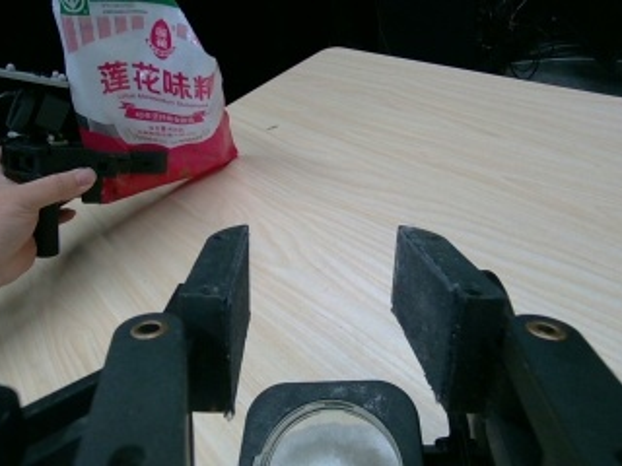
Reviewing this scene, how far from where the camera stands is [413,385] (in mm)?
265

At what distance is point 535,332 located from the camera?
0.07 m

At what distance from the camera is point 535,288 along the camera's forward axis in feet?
0.98

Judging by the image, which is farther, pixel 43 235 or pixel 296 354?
pixel 43 235

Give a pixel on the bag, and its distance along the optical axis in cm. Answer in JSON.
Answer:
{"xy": [144, 92], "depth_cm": 35.0}

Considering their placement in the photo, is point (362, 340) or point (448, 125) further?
point (448, 125)

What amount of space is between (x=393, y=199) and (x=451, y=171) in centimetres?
6.4

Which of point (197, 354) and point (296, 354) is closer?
point (197, 354)

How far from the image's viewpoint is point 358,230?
0.37 meters

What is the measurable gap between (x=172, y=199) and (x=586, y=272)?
0.38m

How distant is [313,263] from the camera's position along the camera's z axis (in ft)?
1.15

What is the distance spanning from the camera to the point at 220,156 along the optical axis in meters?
0.45

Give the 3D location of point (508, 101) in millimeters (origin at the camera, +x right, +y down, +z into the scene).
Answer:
(212, -141, 465)

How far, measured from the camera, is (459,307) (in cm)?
7.3

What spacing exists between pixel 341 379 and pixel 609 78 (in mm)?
1799

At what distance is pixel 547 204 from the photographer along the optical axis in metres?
0.35

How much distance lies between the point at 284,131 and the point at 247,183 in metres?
0.10

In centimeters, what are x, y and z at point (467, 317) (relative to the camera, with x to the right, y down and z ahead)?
(2.6, 1.4, 7.3)
